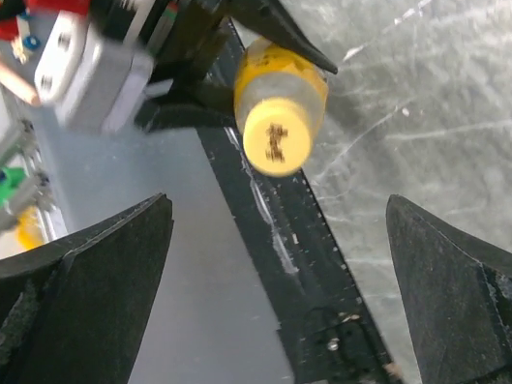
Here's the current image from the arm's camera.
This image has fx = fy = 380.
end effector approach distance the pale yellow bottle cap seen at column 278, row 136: 2.4 centimeters
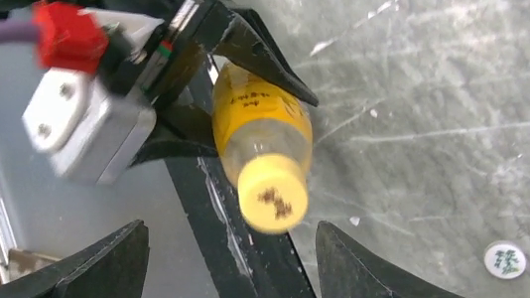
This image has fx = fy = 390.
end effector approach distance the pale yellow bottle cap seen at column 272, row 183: 2.1 centimeters
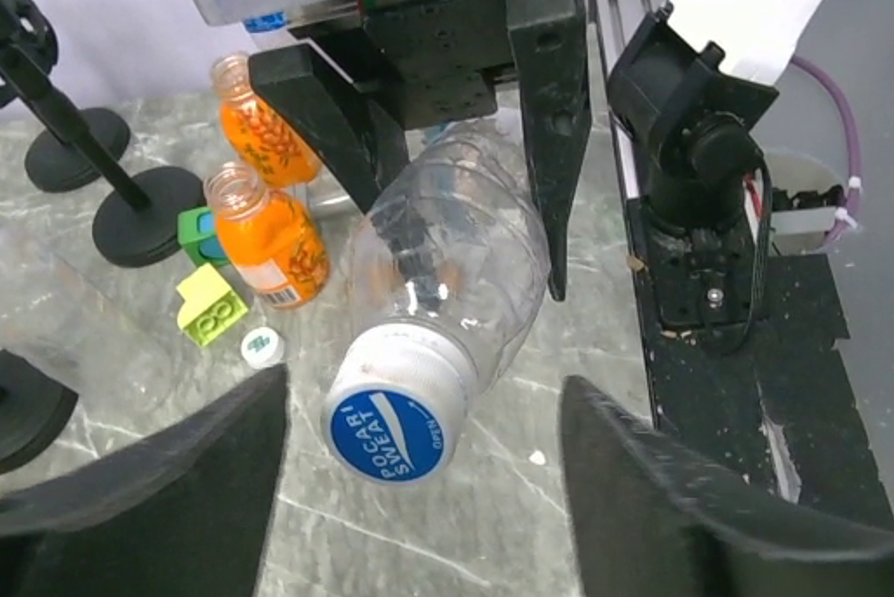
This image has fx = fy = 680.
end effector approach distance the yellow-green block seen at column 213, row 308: 24.6 centimeters
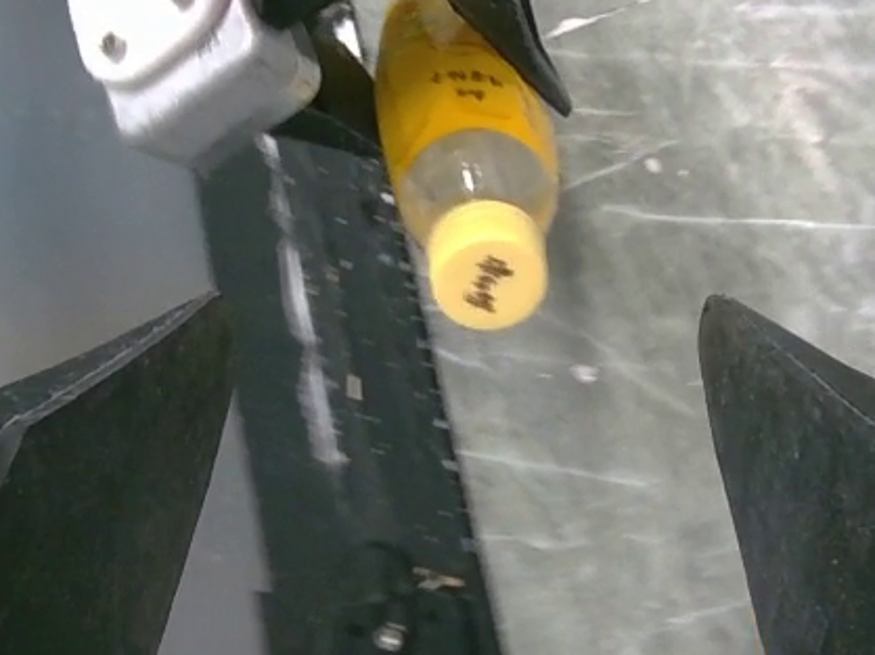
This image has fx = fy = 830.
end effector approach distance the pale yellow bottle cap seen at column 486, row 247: 3.9 centimeters
